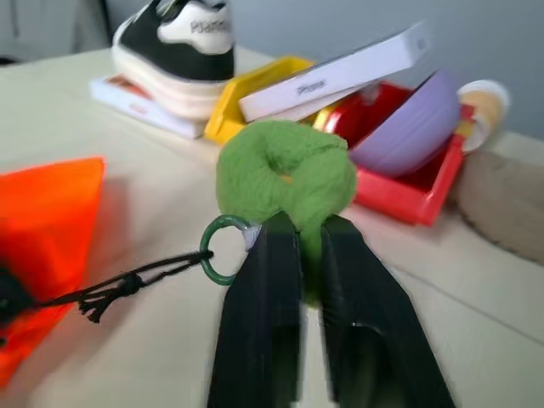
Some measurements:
fuzzy green disc pixel - x=284, y=174
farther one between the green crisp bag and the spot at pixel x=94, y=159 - No green crisp bag in this image
